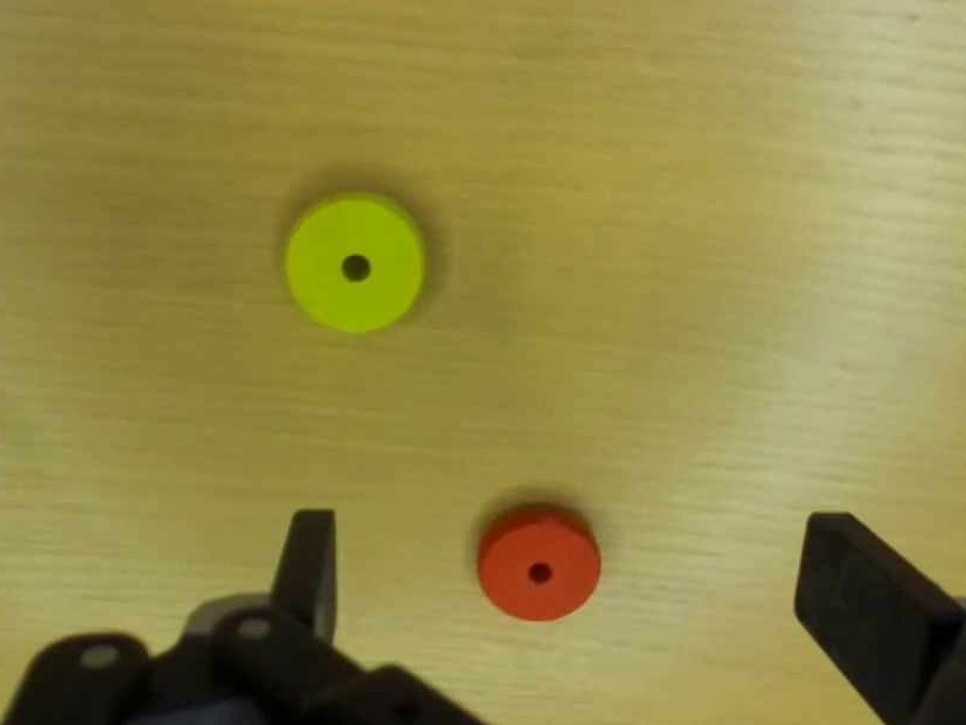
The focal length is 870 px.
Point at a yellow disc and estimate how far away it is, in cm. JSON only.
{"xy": [324, 265], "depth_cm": 22.5}
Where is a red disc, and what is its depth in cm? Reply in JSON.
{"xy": [520, 571], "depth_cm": 26.4}
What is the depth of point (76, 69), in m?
0.216
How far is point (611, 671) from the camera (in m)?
0.291
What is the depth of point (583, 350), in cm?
24.4
